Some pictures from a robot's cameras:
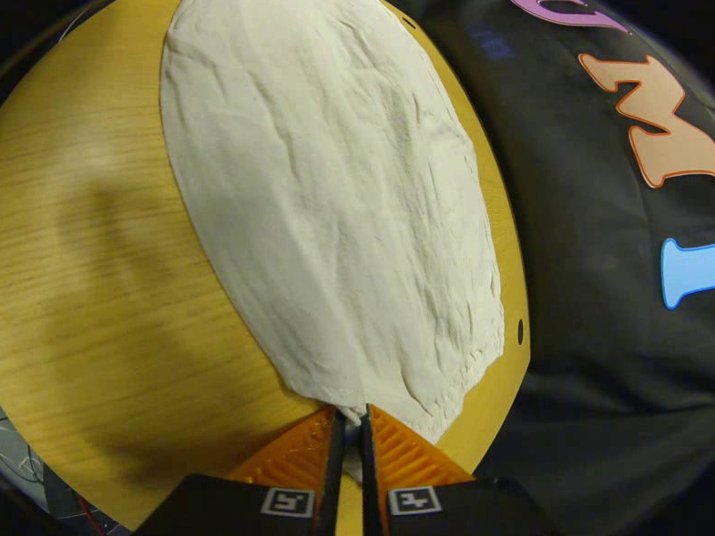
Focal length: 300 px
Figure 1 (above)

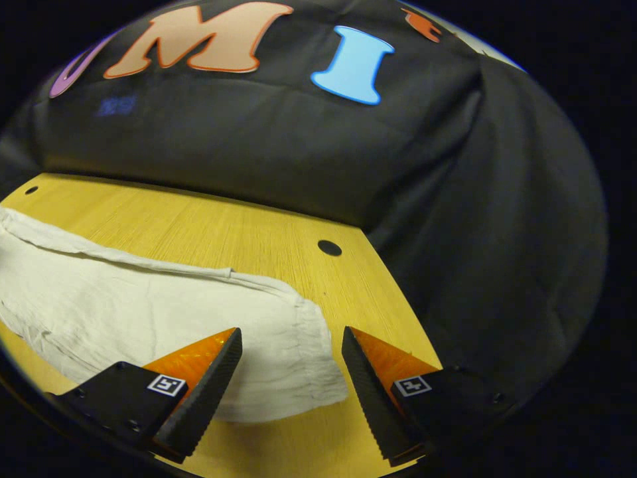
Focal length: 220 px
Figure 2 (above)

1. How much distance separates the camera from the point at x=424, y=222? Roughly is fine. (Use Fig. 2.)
633mm
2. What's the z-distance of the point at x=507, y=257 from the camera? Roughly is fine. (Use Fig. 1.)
474mm
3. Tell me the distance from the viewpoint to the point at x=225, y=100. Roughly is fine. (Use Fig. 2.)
315mm
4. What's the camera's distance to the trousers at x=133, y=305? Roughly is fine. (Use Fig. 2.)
156mm
